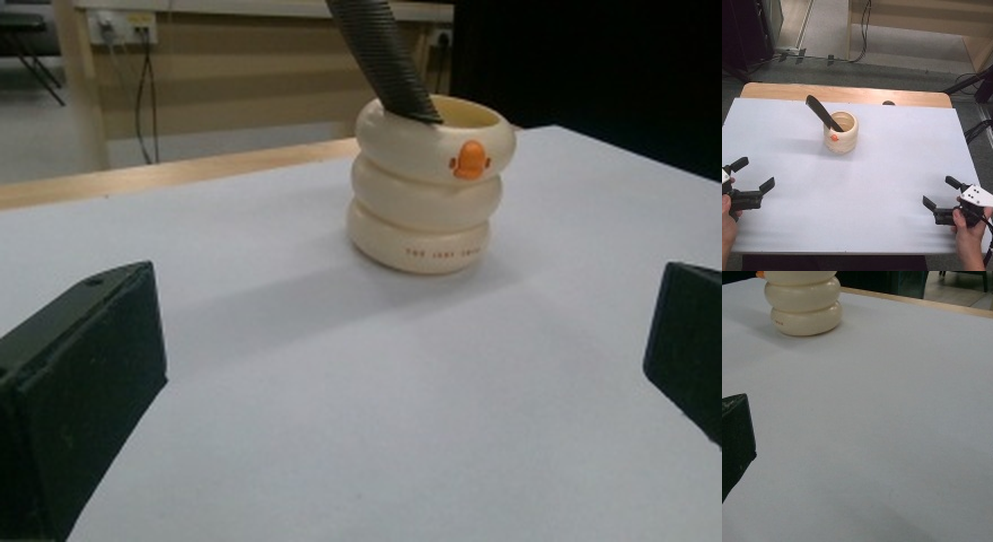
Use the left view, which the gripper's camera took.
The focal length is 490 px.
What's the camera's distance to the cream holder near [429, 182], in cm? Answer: Approx. 29.3 cm
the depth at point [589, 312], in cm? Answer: Approx. 32.2 cm
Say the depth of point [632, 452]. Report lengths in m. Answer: Approx. 0.230 m
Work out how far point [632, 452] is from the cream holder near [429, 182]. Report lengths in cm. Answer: Approx. 17.5 cm
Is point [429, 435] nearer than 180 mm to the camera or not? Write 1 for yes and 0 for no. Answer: 0
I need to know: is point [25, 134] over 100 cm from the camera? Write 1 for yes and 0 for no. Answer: 1
